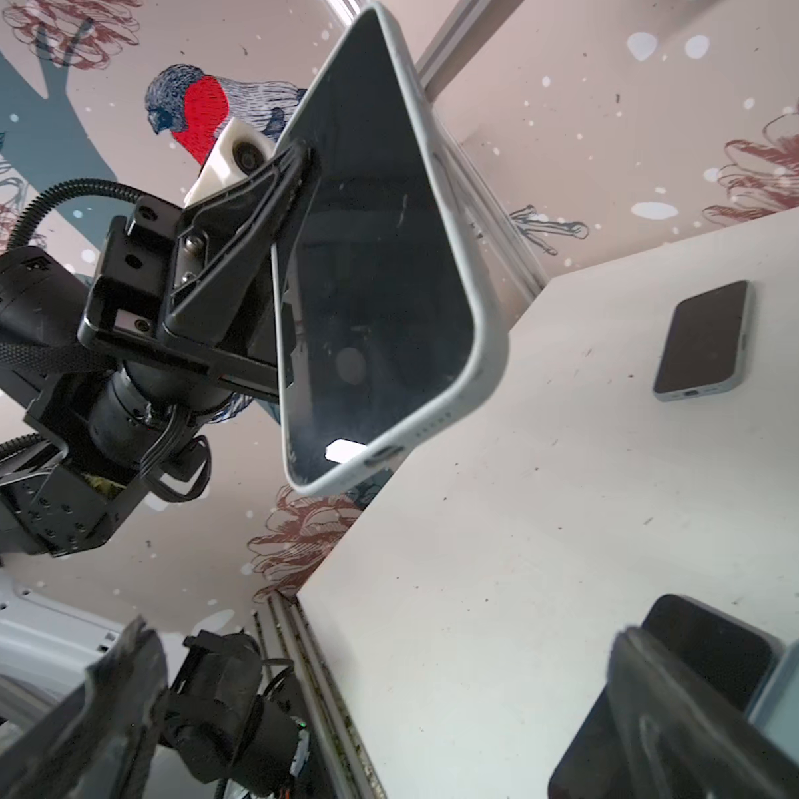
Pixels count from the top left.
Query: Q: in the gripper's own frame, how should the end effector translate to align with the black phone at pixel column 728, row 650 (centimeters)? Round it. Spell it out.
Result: Right: twenty centimetres, down: sixteen centimetres
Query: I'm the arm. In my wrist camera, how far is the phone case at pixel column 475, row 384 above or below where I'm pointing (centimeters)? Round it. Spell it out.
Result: Up: five centimetres
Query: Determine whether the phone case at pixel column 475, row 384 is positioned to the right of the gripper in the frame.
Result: Yep
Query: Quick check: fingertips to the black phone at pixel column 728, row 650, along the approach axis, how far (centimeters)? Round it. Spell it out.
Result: Eleven centimetres
